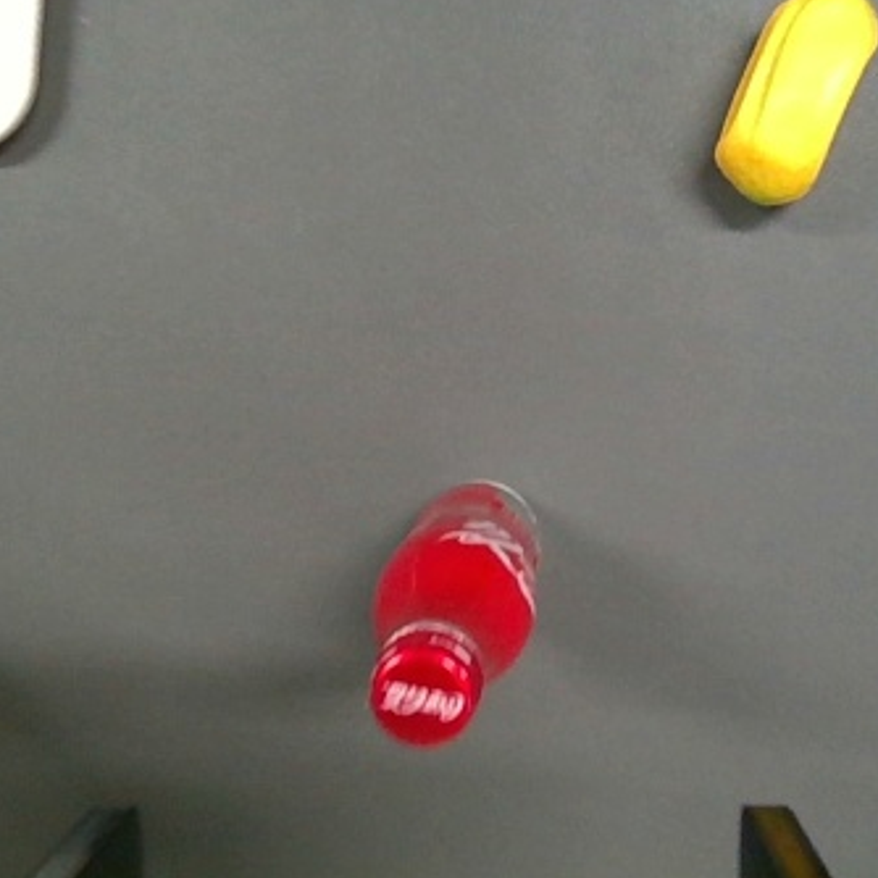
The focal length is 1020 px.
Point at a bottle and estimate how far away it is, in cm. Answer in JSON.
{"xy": [456, 595], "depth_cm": 29.1}
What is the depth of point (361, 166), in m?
0.411
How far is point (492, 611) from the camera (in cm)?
29.6
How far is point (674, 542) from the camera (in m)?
0.429
